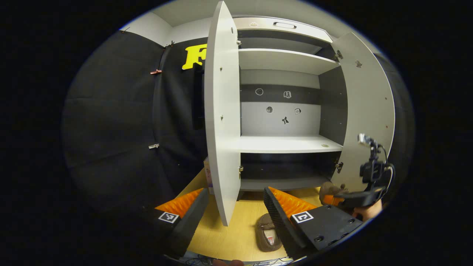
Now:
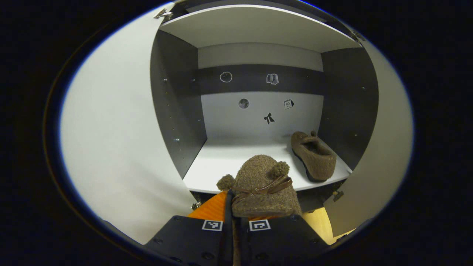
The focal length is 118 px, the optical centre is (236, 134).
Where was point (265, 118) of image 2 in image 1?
[283, 120]
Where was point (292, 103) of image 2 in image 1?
[299, 110]
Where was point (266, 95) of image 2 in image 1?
[283, 105]
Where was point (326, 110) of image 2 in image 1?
[323, 114]
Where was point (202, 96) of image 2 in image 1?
[242, 103]
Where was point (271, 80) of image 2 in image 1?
[286, 95]
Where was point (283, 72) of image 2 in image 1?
[294, 90]
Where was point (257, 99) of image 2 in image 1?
[277, 107]
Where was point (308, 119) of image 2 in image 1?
[311, 121]
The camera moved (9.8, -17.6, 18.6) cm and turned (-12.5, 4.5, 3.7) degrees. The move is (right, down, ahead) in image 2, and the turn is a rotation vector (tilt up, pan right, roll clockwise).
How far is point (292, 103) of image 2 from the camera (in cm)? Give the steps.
Match in image 1: (299, 110)
Lens distortion: too large to triangulate
Depth ≈ 39.4 cm
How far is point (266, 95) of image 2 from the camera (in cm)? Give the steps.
Match in image 1: (283, 105)
Lens distortion: too large to triangulate
Depth ≈ 38.7 cm
